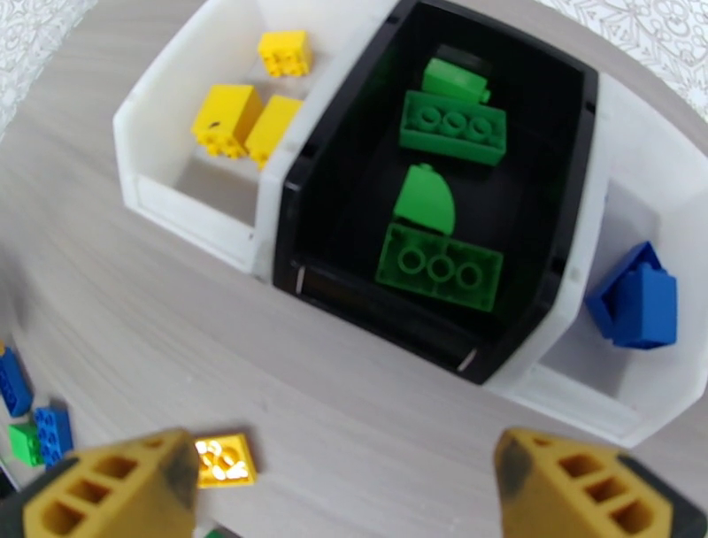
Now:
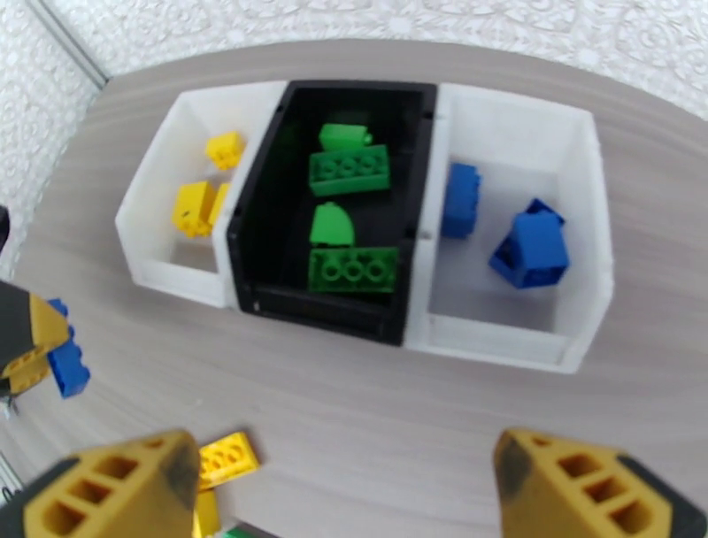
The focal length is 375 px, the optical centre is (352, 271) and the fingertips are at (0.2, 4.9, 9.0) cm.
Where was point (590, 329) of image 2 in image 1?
[667, 417]
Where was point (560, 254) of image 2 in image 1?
[672, 330]
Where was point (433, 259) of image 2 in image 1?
[576, 310]
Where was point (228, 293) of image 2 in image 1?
[262, 259]
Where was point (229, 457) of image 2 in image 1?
[220, 459]
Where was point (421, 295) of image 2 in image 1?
[542, 344]
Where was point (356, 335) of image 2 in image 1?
[425, 358]
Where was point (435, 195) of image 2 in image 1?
[592, 223]
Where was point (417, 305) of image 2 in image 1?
[530, 352]
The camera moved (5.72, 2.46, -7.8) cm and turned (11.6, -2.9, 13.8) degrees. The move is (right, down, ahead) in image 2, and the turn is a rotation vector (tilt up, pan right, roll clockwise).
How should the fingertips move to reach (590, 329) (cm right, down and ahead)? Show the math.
Same point in image 1: (667, 417)
Lens distortion: too large to triangulate
Depth by eye ≈ 18.6 cm
Right of the camera ≈ 14.4 cm
Down from the camera ≈ 3.5 cm
From the fingertips = (right, down, depth) − fingertips = (14.4, 3.5, 18.6) − (0.2, 4.9, 9.0) = (14.2, -1.4, 9.6) cm
Would the fingertips close on that exact spot? no
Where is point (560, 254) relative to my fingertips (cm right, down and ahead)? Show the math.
Same point in image 1: (672, 330)
Lens distortion: too large to triangulate
Depth by eye ≈ 20.2 cm
Right of the camera ≈ 12.8 cm
Down from the camera ≈ -1.1 cm
From the fingertips = (right, down, depth) − fingertips = (12.8, -1.1, 20.2) − (0.2, 4.9, 9.0) = (12.6, -6.0, 11.2) cm
Would the fingertips close on that exact spot? no
